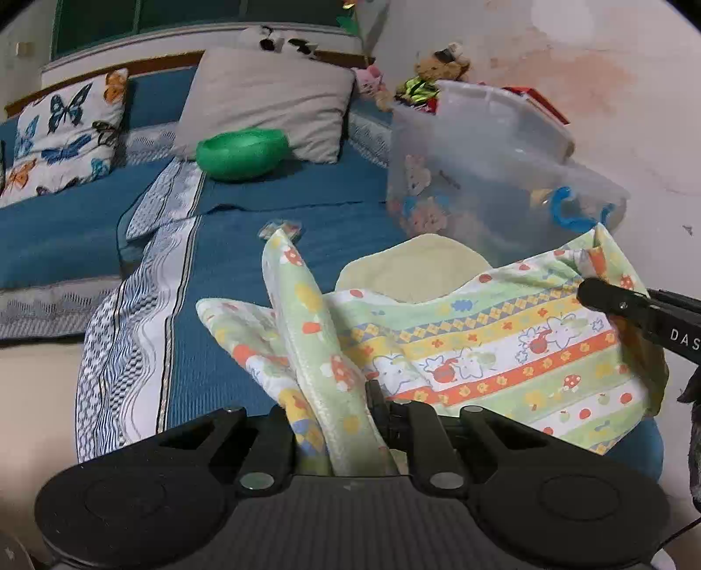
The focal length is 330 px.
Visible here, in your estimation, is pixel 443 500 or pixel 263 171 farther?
pixel 263 171

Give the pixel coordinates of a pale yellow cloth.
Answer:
(416,272)

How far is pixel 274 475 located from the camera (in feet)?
0.200

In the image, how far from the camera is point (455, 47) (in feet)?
2.194

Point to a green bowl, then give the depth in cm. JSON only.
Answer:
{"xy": [241, 154], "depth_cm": 71.2}

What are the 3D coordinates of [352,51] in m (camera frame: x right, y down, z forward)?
(-0.001, -1.297, 1.264)

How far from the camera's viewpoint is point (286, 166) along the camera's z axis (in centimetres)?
91.6

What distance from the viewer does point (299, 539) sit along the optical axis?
1.76 inches

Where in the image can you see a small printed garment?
(504, 351)

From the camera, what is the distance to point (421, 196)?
0.538 meters

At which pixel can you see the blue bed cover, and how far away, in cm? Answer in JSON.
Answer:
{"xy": [246, 259], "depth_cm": 49.9}

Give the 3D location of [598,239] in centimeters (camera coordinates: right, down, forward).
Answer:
(18.4, -5.3, 18.9)

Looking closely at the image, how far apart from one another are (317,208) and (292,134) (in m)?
0.460

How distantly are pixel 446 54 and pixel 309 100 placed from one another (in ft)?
1.581

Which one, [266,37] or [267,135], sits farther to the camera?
[266,37]

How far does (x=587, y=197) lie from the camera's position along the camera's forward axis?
1.107 ft

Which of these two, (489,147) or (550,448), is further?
(489,147)

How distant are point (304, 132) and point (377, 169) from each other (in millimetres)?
298

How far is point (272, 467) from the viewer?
0.210ft

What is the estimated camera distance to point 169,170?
0.903 metres

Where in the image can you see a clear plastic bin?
(495, 184)

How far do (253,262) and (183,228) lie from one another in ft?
0.611
